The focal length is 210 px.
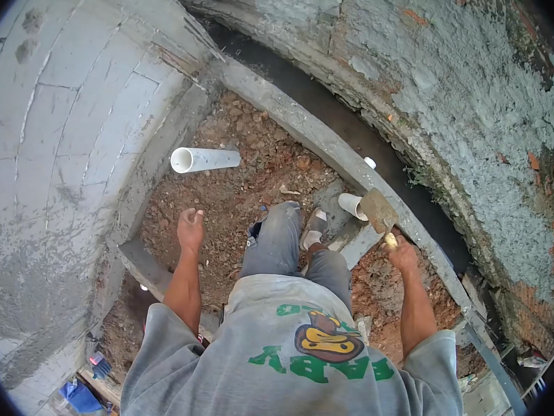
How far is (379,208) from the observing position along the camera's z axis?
633 millimetres

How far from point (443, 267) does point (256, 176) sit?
50.84 inches

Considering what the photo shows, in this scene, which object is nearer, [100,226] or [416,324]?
[416,324]

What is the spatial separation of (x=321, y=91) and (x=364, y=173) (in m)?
0.80

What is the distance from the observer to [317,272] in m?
0.66

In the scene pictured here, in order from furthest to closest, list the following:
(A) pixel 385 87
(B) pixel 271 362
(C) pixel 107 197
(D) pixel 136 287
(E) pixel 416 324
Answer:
(D) pixel 136 287, (C) pixel 107 197, (A) pixel 385 87, (E) pixel 416 324, (B) pixel 271 362

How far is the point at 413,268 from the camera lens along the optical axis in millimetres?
420

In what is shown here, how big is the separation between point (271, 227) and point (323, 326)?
0.33m

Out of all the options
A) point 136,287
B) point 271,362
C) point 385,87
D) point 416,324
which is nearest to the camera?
point 271,362

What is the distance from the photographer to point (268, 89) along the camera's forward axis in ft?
3.05

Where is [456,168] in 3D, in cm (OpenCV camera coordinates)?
(104.9, -22.0, 90.2)

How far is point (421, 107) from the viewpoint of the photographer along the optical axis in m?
0.77

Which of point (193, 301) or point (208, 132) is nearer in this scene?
point (193, 301)

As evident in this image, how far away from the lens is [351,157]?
0.94 m

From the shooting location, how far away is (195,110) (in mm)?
982

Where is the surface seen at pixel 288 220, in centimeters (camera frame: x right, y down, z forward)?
(3.5, 3.7, 63.4)

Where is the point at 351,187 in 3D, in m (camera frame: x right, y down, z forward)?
(0.413, -0.110, 1.135)

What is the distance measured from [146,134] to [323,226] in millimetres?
1118

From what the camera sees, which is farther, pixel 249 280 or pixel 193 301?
pixel 249 280

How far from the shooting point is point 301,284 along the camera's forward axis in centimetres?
50.5

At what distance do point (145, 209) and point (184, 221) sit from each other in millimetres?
986

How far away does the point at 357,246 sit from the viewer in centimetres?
102.4

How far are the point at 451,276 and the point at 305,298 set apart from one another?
1195 millimetres
